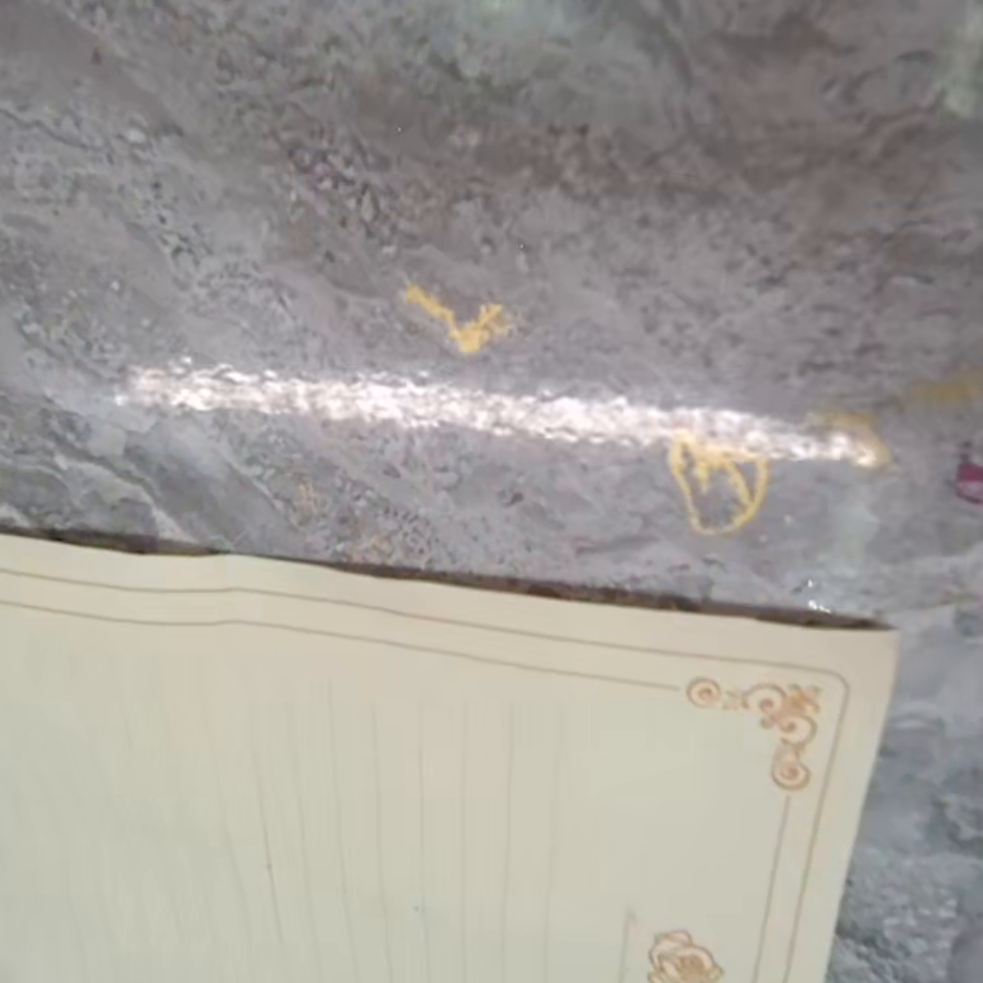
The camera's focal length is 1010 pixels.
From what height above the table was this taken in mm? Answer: 128 mm
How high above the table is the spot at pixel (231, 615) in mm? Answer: 0 mm
